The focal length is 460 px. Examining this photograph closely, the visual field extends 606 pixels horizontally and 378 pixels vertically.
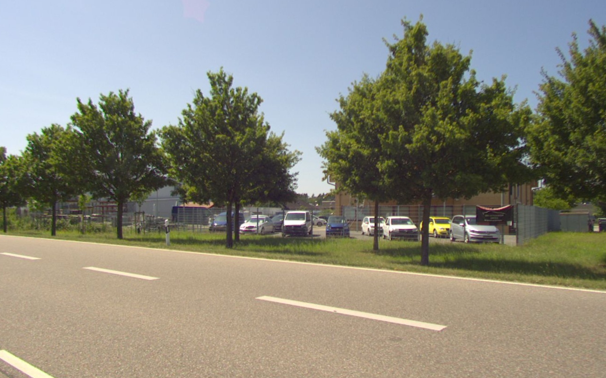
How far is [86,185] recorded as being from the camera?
25.5 m

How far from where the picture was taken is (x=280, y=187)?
1059 inches

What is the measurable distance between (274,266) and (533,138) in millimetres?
11115

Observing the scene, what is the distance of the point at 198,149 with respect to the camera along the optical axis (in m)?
20.3

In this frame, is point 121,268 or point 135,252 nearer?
point 121,268

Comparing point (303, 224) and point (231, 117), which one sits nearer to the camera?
point (231, 117)

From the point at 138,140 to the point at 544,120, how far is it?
21.8 m

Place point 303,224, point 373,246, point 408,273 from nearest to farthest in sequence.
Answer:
point 408,273, point 373,246, point 303,224

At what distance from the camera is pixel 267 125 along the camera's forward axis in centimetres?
2401

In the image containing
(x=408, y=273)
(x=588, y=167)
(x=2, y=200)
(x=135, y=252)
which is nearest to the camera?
(x=408, y=273)

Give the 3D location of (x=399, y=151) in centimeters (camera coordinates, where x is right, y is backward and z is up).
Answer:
(278, -1354, 105)

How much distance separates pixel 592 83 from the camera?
16160mm

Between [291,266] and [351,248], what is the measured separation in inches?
534

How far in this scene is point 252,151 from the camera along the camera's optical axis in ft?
67.3

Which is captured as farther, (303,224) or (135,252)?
(303,224)

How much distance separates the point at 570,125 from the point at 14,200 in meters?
41.7

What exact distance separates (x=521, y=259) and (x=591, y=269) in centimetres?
232

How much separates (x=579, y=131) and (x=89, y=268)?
50.0 feet

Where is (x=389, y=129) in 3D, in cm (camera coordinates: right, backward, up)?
(253, -1385, 170)

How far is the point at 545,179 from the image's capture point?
16030 mm

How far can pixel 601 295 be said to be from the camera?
287 inches

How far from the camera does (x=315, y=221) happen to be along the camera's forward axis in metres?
30.5

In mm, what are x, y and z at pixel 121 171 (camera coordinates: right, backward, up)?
(-9951, -25077, 958)
